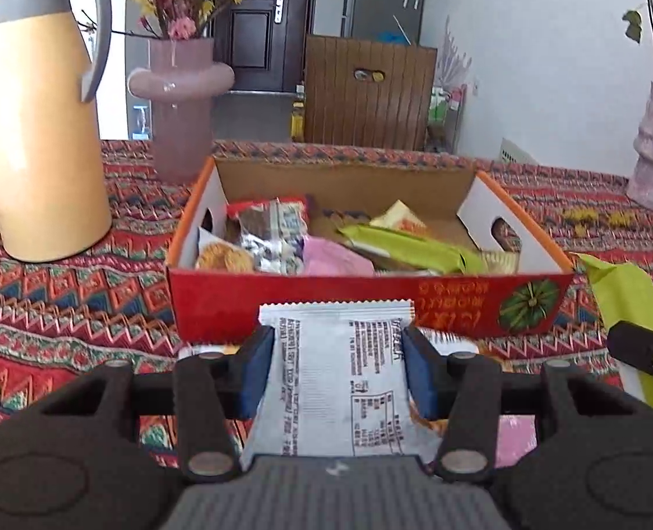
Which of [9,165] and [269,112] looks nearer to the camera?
[9,165]

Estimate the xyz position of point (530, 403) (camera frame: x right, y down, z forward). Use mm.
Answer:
(48, 34, 92)

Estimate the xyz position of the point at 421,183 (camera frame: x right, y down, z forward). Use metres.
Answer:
(0.114, -0.097, 0.509)

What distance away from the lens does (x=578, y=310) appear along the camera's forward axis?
0.394 meters

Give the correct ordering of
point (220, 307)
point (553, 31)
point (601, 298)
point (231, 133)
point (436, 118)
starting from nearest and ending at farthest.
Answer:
point (601, 298) < point (220, 307) < point (553, 31) < point (436, 118) < point (231, 133)

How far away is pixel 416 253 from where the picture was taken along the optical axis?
1.264 ft

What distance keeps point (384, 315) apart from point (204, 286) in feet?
0.597

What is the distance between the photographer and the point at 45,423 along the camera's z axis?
6.2 cm

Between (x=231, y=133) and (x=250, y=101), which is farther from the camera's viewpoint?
(x=250, y=101)

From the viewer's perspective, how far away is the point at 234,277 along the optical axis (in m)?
0.291

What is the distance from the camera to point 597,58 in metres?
0.972

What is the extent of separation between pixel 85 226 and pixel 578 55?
135.8 cm

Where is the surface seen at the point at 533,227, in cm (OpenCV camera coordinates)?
(20.1, -3.4, 38.8)

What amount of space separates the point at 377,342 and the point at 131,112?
9.913 ft

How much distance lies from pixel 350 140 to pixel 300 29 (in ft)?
12.061

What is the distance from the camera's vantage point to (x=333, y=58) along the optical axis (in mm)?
1181

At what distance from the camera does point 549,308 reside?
34.2 centimetres

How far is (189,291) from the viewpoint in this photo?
29.6 centimetres

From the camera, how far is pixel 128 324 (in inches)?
13.04

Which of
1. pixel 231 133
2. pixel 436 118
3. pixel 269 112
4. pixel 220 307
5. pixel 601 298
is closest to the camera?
pixel 601 298

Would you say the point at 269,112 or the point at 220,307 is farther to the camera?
the point at 269,112

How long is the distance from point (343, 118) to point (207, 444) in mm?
1275

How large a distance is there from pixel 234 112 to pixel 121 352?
386.6cm
